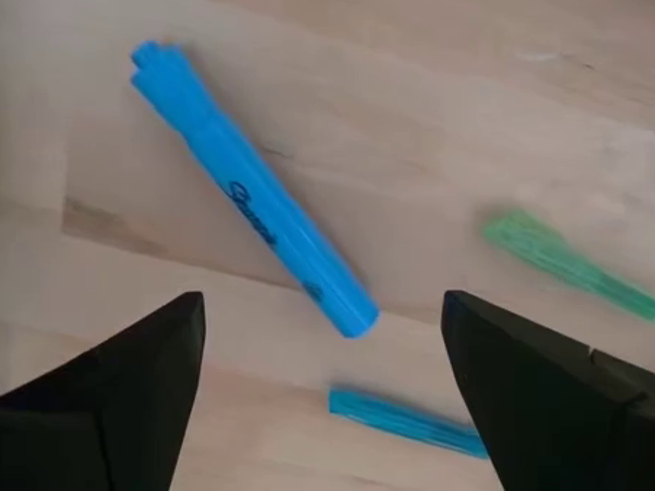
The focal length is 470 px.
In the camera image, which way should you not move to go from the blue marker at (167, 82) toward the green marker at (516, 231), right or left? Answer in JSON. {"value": "left"}
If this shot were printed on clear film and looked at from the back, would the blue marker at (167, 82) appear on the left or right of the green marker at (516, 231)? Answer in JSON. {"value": "right"}
